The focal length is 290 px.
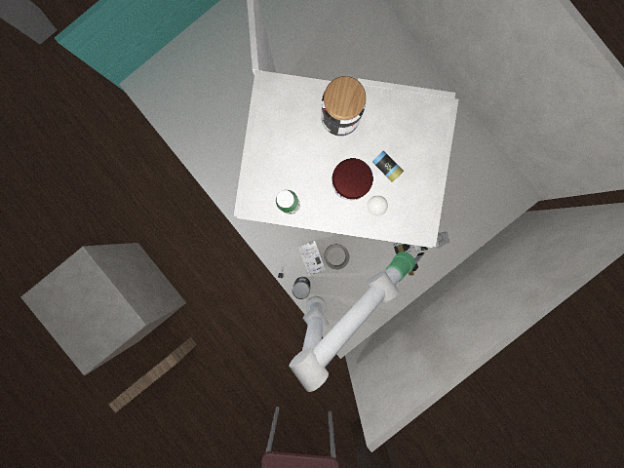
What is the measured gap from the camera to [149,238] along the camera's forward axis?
2112mm

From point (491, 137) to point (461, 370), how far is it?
0.91 metres

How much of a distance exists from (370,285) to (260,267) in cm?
139.3

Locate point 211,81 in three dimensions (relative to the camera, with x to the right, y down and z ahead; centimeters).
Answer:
(-40.9, -61.8, 118.4)

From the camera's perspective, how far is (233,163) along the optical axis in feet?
3.89

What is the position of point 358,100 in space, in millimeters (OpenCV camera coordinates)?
(85, -243, 534)

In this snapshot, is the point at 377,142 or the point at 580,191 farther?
the point at 580,191

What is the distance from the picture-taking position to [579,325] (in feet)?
6.83

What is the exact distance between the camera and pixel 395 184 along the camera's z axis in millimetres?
632

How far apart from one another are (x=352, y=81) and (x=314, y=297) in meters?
0.82

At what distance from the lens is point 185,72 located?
1.19 meters

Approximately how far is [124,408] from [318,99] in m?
2.56

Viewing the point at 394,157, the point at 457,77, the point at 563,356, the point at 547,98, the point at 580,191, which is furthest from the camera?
the point at 563,356

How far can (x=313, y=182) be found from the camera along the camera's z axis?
63.4 cm

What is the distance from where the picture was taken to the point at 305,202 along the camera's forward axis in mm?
634

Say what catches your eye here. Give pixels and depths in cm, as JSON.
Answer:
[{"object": "box", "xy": [311, 257], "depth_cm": 111.3}, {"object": "can", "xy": [352, 178], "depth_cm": 59.8}, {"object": "battery", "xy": [388, 166], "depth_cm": 59.9}, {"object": "ball", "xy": [377, 205], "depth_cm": 59.0}]

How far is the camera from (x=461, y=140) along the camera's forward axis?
117.5 centimetres

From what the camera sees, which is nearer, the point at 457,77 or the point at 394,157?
the point at 394,157
